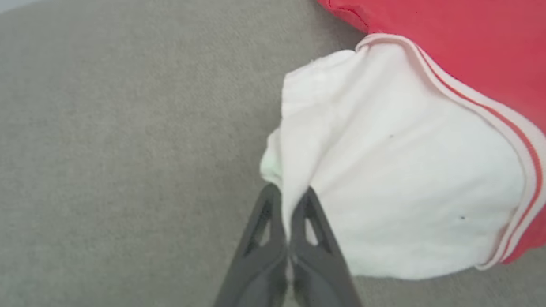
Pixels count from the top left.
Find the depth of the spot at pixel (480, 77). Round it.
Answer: 23cm
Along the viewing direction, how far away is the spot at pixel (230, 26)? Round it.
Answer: 33cm
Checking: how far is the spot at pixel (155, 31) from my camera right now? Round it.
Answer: 34cm
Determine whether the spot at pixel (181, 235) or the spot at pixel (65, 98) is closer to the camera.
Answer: the spot at pixel (181, 235)
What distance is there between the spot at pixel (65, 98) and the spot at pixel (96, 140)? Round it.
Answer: 6cm
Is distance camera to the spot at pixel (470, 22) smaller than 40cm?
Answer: yes
